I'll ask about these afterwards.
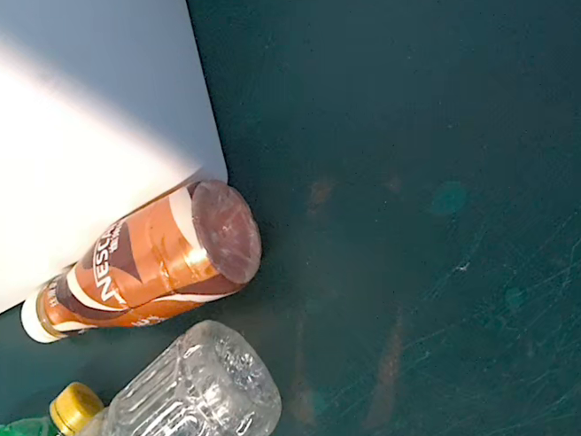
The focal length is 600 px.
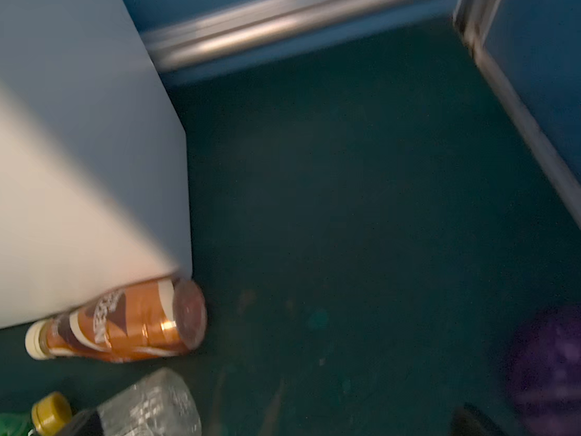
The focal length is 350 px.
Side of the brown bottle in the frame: left.
